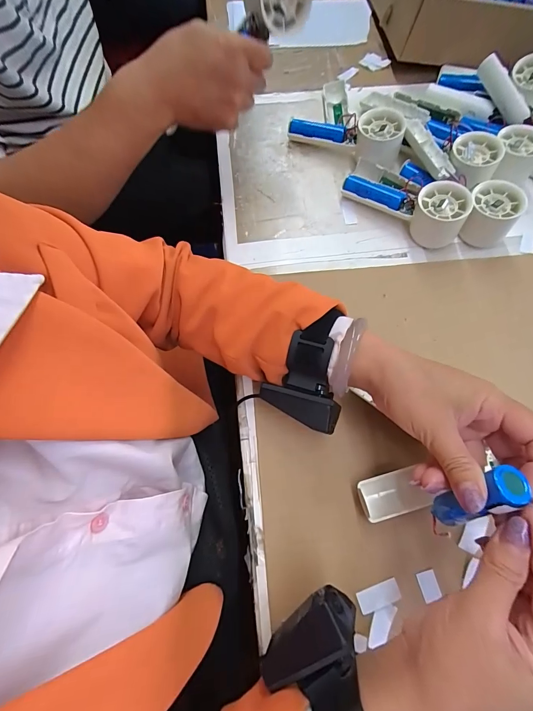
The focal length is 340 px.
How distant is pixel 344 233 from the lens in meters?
0.408

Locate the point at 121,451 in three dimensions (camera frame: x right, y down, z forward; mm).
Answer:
(-94, 62, 235)

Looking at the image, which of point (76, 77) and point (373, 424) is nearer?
point (373, 424)

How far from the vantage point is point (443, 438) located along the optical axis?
0.713 ft

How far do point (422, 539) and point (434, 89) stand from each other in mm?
567

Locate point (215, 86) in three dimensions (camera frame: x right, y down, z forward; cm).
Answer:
(-5.0, -26.9, 32.6)

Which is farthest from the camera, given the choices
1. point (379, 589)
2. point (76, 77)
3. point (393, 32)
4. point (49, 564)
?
point (76, 77)

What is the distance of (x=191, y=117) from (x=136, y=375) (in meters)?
0.284

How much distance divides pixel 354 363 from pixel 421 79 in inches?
20.21

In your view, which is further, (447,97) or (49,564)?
(447,97)

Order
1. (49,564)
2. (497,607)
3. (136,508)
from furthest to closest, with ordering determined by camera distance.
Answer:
(136,508) > (49,564) > (497,607)

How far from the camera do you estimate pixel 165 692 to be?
0.230 meters

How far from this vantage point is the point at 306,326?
0.915 feet

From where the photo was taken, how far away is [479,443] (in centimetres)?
24.2

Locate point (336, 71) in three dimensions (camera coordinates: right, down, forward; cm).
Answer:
(11.5, -46.2, 51.6)

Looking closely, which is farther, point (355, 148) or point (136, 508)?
point (355, 148)

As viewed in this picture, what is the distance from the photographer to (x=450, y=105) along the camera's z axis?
437 millimetres

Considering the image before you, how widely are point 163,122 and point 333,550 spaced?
1.496ft

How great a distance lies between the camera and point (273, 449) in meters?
0.345

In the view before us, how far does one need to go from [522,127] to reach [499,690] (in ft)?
1.738

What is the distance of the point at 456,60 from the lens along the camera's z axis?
47.1 centimetres

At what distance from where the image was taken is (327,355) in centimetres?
27.2

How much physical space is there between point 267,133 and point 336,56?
8.57 inches
